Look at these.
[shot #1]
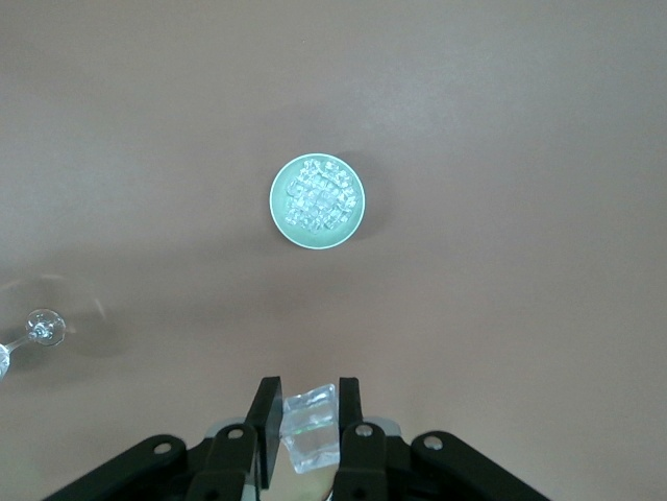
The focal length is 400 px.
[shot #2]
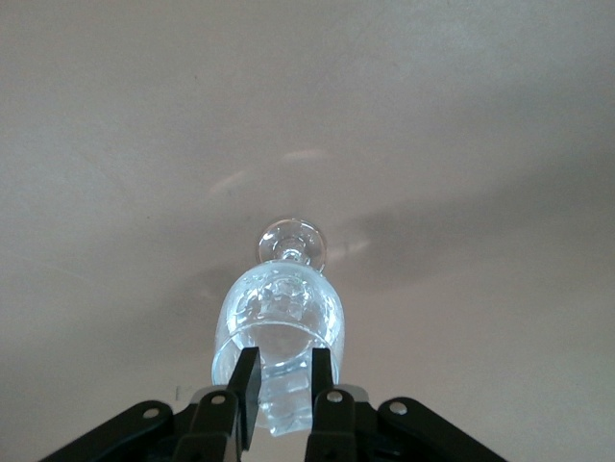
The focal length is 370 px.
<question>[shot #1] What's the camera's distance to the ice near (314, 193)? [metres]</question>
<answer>0.587</answer>
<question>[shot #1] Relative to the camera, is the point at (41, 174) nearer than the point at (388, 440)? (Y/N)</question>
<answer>N</answer>
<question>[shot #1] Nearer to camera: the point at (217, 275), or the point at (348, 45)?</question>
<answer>point at (348, 45)</answer>
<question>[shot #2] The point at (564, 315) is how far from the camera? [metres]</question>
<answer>0.390</answer>
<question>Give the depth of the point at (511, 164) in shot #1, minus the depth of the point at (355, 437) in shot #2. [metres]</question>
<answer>0.494</answer>
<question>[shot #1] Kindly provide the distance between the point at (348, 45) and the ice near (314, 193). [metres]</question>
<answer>0.211</answer>
